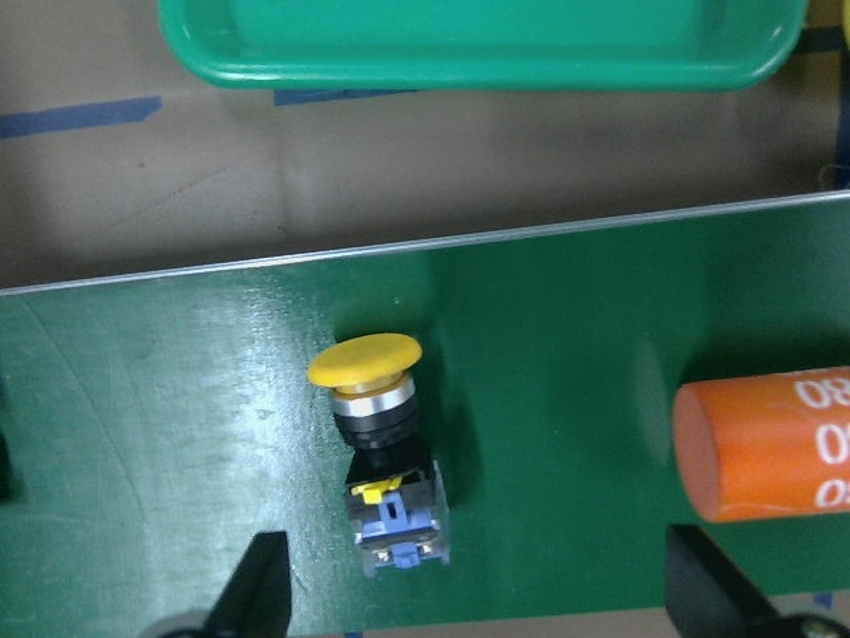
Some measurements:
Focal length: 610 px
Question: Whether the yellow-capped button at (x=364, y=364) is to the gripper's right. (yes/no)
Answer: No.

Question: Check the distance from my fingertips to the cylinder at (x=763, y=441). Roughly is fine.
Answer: 10 cm.

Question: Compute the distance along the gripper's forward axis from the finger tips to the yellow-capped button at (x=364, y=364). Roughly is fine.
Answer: 4 cm.

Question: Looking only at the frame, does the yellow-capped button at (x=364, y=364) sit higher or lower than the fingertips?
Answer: Higher.

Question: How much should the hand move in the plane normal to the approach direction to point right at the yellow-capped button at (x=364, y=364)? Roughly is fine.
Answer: 3 cm left / 4 cm up.

